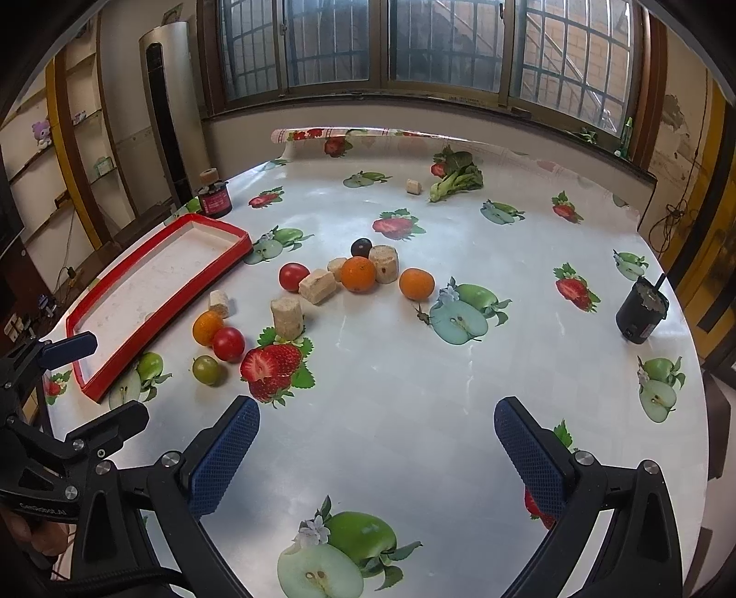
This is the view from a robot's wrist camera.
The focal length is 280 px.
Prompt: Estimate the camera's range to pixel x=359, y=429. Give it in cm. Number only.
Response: 20.5

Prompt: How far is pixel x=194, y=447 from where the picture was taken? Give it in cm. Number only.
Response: 7.1

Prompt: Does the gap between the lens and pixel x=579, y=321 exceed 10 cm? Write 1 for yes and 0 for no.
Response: 1

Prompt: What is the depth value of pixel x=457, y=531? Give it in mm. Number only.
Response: 149

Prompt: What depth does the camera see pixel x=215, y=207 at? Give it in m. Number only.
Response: 0.425

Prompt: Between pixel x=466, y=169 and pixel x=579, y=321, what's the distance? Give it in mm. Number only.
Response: 354

